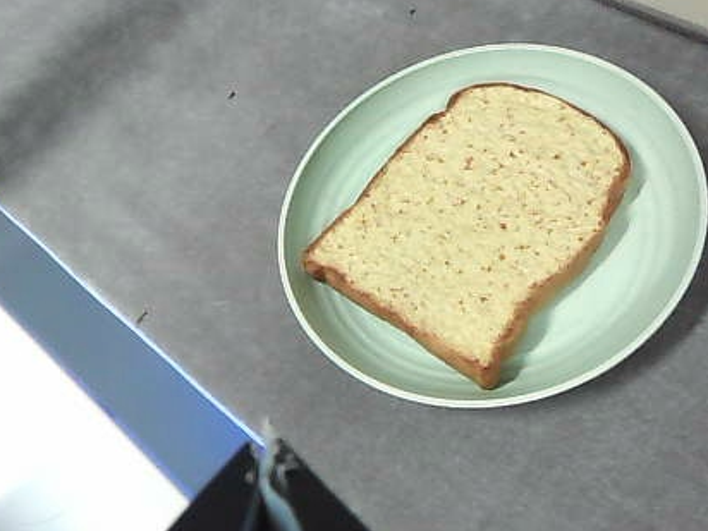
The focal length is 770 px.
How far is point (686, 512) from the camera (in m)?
0.31
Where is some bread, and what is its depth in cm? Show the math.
Location: (487, 210)
Opposite edges: (395, 324), (561, 100)
Size in pixels = sqrt((561 - 395)**2 + (324 - 100)**2) = 279 px
Actual size ~ 14.0 cm
Depth = focal length * actual size / size in pixels = 770 * 14.0 / 279 = 38.6 cm
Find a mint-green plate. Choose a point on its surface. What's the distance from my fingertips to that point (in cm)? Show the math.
Where the fingertips would meet: at (265, 461), depth ~ 13.4 cm
Mint-green plate: at (636, 279), depth ~ 35.2 cm
Ahead = object depth - fingertip depth = 35.2 - 13.4 = 21.8 cm
Right of the fingertips ~ 16.8 cm
Down from the fingertips ~ -4.1 cm
Straight-line distance = sqrt(ahead**2 + right**2 + down**2) = sqrt(21.8**2 + 16.8**2 + (-4.1)**2) = 27.8 cm
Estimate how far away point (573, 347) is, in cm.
34.5
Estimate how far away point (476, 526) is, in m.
0.34
